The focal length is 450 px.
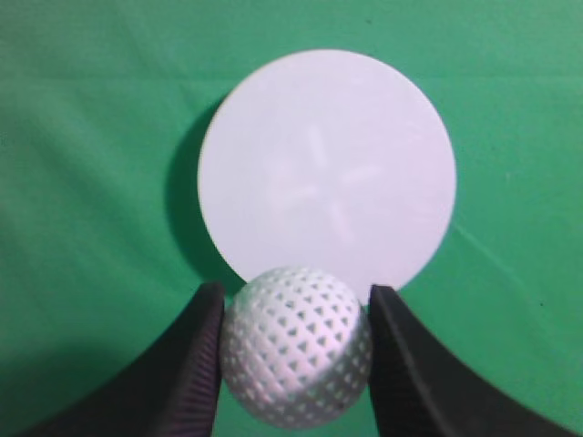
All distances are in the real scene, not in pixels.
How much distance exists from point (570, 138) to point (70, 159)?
0.24m

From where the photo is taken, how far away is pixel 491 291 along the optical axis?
0.21 metres

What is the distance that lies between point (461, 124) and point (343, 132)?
55 mm

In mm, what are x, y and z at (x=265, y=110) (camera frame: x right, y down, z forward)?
(-12, -43, 206)

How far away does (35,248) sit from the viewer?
0.23 m

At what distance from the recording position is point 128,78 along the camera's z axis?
22.2 cm

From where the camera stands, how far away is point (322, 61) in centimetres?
20.4

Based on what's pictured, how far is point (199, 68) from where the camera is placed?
0.22 meters

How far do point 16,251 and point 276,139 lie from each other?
0.15 metres

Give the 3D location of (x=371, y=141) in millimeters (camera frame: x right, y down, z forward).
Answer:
(37, -29, 208)

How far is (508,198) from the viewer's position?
210mm

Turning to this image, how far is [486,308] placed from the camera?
213mm

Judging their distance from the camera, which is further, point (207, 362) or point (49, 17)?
point (49, 17)

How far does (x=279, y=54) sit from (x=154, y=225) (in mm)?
104

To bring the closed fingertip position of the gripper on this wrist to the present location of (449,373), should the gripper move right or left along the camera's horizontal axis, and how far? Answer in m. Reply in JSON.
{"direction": "right", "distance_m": 0.025}

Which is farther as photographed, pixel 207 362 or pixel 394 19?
pixel 394 19

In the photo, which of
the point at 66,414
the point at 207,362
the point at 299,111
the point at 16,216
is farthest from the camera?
the point at 16,216

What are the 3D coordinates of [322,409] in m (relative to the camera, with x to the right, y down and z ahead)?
(0.007, 0.044, 0.097)

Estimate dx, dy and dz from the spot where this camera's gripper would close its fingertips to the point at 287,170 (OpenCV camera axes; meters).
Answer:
(-0.004, -0.047, 0.089)

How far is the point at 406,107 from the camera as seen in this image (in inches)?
8.13

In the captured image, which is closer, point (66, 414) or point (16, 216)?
point (66, 414)

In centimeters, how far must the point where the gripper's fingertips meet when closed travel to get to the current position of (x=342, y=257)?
9.5

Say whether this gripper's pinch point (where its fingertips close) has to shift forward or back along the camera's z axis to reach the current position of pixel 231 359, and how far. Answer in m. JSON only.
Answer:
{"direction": "back", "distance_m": 0.020}

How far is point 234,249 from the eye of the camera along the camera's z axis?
0.21 meters

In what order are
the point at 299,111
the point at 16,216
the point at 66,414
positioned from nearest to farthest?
the point at 66,414 < the point at 299,111 < the point at 16,216

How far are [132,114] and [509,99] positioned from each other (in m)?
0.18

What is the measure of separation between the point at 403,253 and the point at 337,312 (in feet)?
0.39
